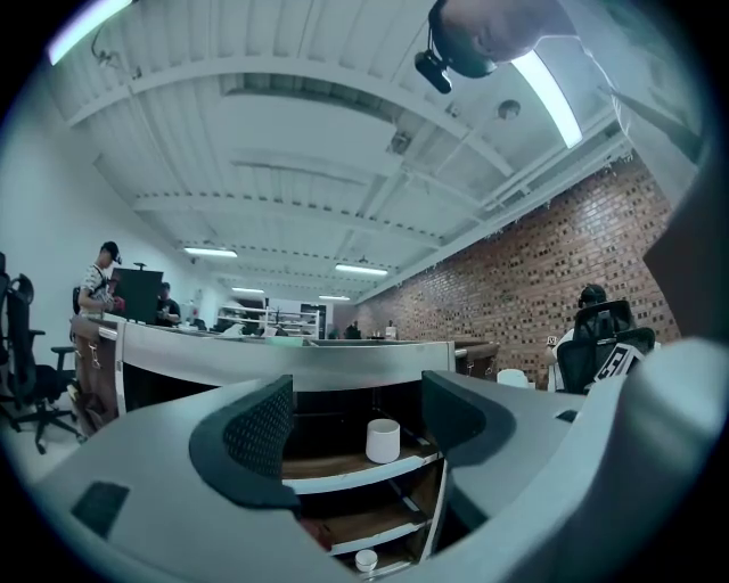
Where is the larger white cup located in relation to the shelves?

The larger white cup is on the upper shelf.

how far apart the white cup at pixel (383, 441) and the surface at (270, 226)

Approx. 3.52 metres.

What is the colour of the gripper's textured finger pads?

Black

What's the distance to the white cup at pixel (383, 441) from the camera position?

Approx. 0.32 metres.

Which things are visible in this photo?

The photo shows gripper jaws, white cups, shelves, office chairs, several people, ceiling lights and a brick wall.

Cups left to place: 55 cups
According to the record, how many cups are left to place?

There are 55 cups left to place.

